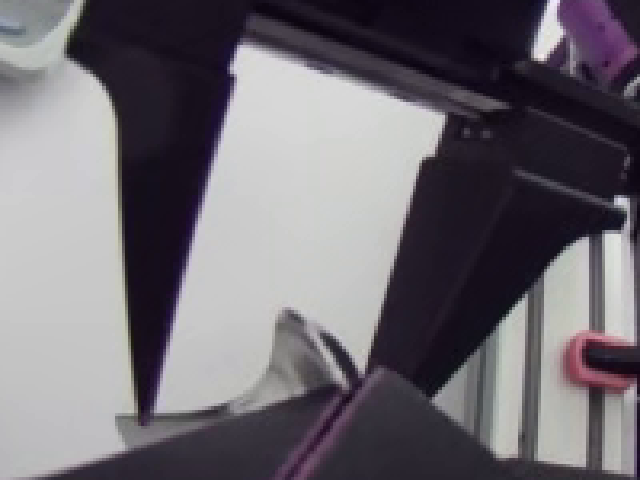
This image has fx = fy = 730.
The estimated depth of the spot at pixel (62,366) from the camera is 34.2 centimeters.
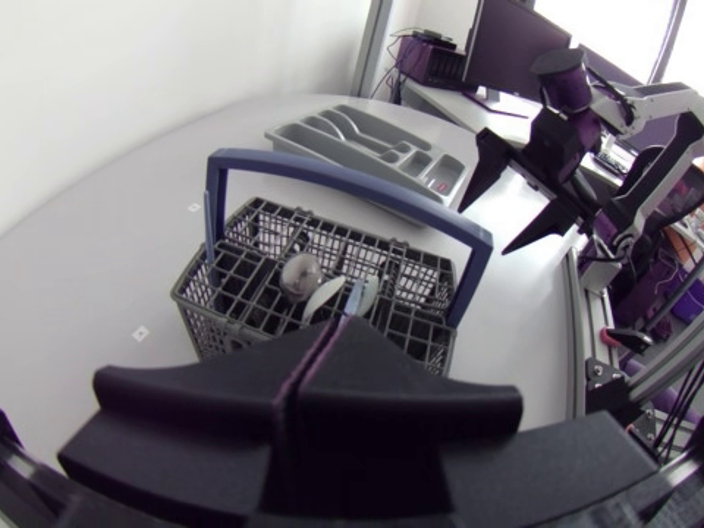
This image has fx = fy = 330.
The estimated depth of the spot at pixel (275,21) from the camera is 75.3 centimeters.
